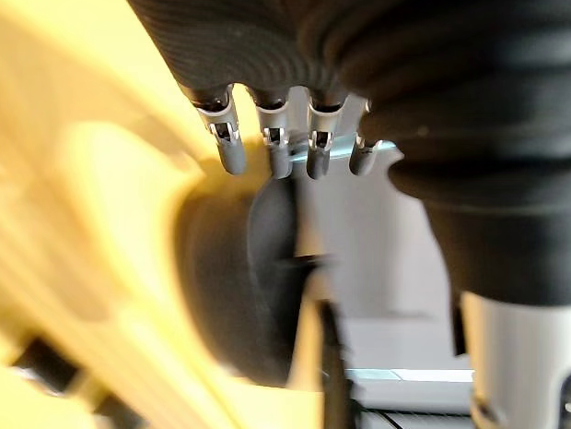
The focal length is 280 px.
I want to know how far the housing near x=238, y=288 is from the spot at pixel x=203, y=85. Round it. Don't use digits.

five inches

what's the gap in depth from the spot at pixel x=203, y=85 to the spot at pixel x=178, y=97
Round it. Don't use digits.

four inches

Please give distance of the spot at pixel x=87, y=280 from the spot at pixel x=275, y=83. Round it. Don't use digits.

six inches

